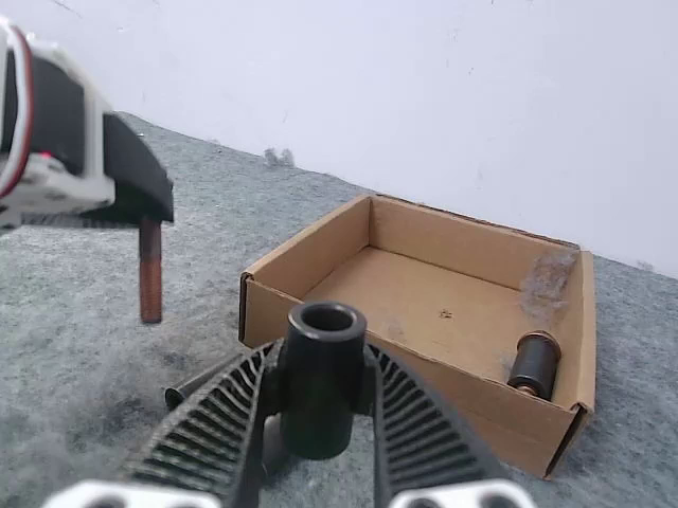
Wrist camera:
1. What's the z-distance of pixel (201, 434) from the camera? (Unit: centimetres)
Estimated at 8.9 cm.
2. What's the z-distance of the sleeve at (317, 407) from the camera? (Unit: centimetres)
Estimated at 11.4 cm.
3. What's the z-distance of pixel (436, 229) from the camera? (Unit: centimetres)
Estimated at 36.5 cm.
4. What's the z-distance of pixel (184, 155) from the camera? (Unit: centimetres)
Estimated at 54.3 cm.
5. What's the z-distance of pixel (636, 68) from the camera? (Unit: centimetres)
Estimated at 36.2 cm.
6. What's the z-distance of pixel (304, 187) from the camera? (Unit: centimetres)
Estimated at 49.1 cm.
